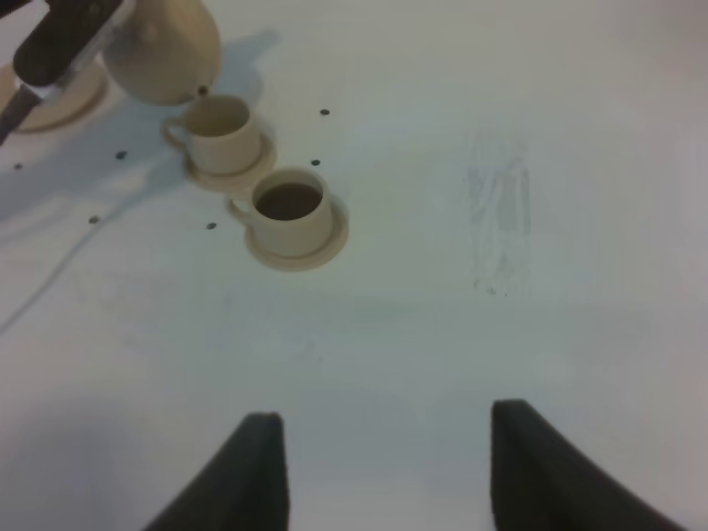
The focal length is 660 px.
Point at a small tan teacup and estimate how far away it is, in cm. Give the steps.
Location: (222, 143)
Endpoints: (194, 103), (237, 173)
Span in pixels = √((237 - 194)² + (173 - 103)²) = 82 px
Real span ≈ 6.2 cm
Distance from the camera = focal length · real span / span in pixels = 660 · 6.2 / 82 = 49.9 cm
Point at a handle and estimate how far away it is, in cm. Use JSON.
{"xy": [166, 124], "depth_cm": 58.5}
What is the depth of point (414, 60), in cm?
63.7
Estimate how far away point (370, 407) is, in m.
0.406
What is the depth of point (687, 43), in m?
0.623
